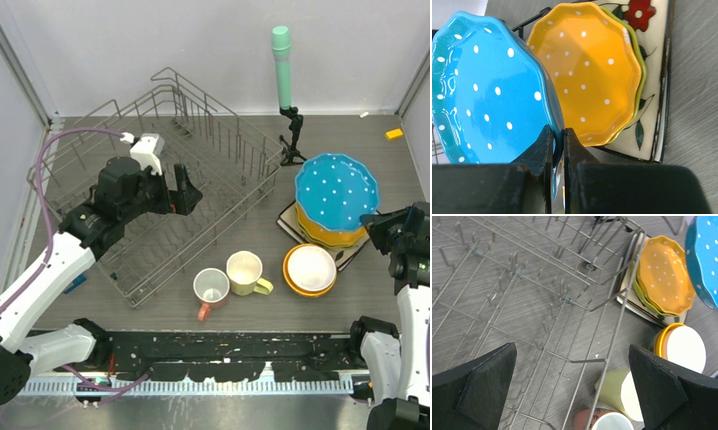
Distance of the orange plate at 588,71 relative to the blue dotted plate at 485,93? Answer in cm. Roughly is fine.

About 13 cm.

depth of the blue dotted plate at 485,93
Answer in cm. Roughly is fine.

The camera is 19 cm from the blue dotted plate at 485,93.

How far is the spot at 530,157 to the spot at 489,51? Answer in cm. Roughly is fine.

Around 12 cm.

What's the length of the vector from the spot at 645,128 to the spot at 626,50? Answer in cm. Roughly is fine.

~10 cm

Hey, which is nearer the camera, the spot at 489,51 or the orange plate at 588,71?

The spot at 489,51, it seems.

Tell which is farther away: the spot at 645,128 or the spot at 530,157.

The spot at 645,128.

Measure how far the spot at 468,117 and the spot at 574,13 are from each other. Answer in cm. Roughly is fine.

18 cm

